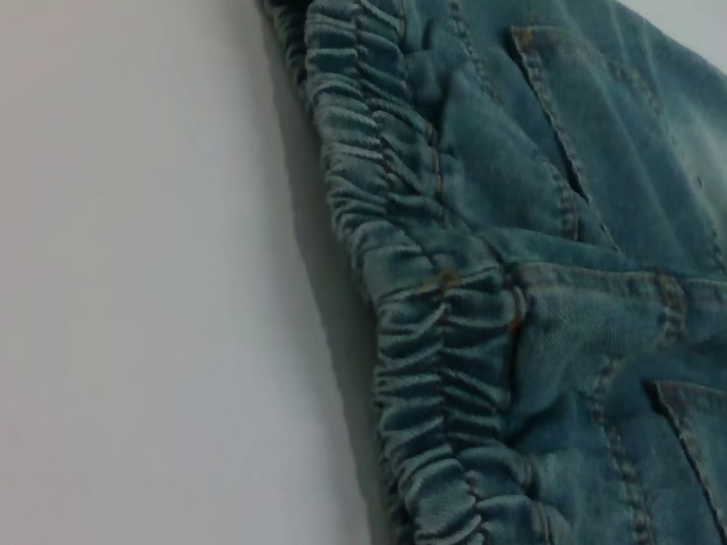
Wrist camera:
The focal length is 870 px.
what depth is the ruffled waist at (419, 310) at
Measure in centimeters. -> 22.4
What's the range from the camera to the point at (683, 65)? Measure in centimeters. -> 48.3
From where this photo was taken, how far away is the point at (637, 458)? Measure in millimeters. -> 276
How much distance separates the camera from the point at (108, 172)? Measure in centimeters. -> 20.9
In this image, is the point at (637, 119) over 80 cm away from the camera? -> nope
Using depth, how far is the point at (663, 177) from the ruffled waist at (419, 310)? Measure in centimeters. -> 22.1
